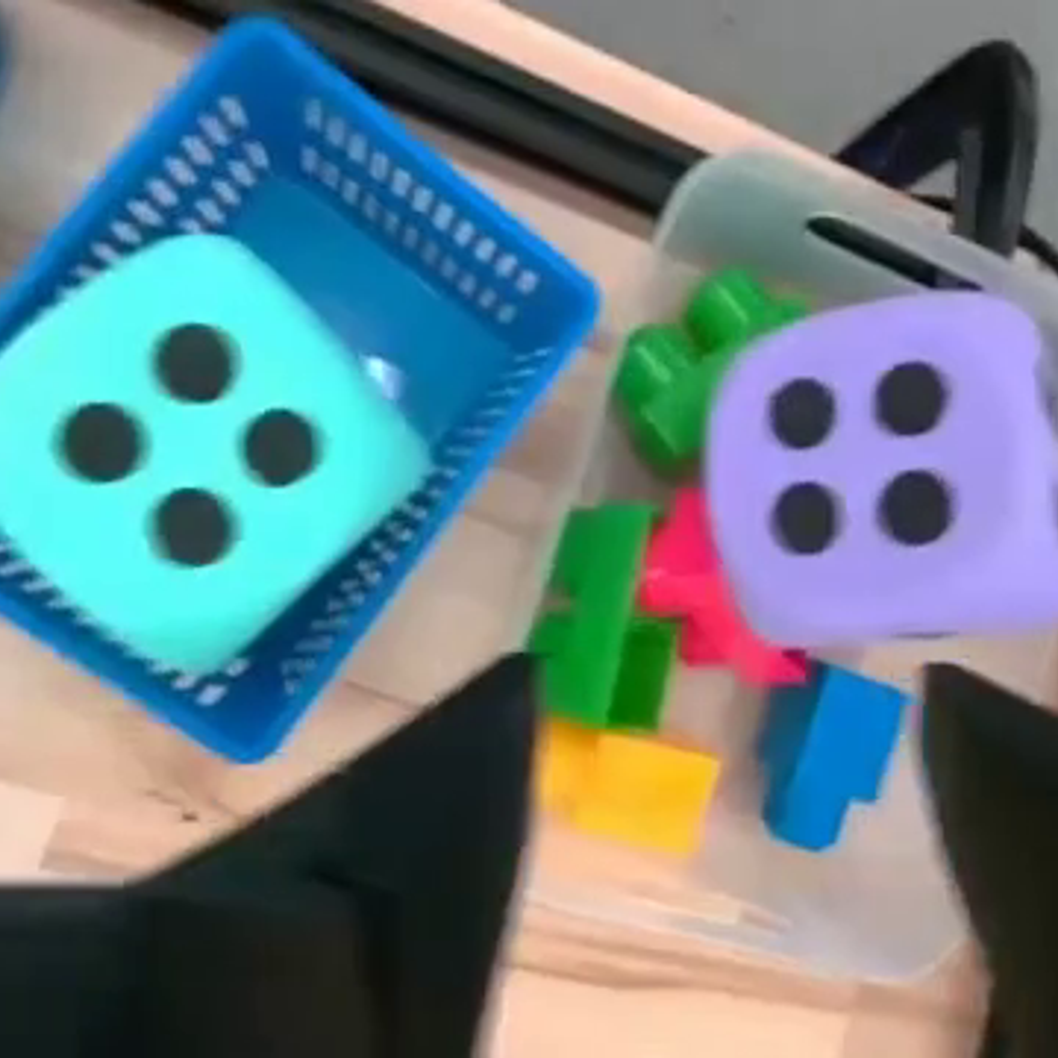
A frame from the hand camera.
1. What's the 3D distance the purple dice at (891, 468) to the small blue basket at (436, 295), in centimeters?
15.4 centimeters
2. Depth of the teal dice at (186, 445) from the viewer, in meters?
0.205 meters
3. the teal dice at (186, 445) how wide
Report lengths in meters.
0.079 meters
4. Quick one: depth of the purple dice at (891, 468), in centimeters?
22.2 centimeters
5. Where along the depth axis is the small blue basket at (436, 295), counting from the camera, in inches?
11.7 inches
